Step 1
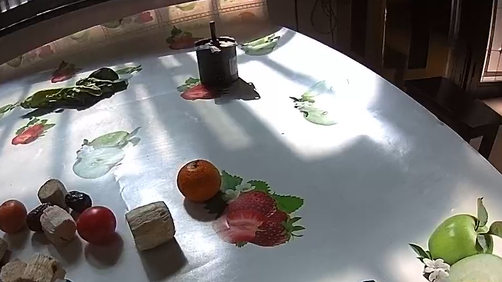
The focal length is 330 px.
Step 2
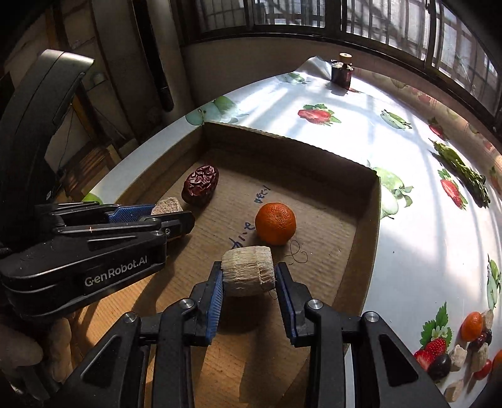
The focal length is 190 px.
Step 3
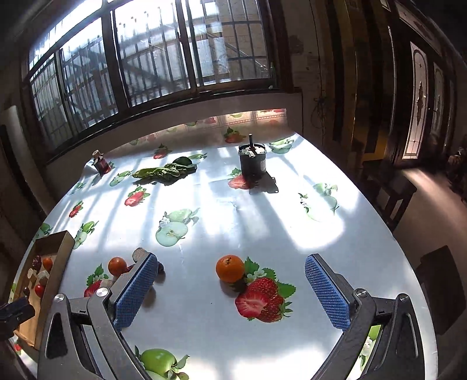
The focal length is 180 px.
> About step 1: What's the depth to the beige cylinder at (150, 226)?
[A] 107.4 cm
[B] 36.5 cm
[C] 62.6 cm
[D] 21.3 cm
D
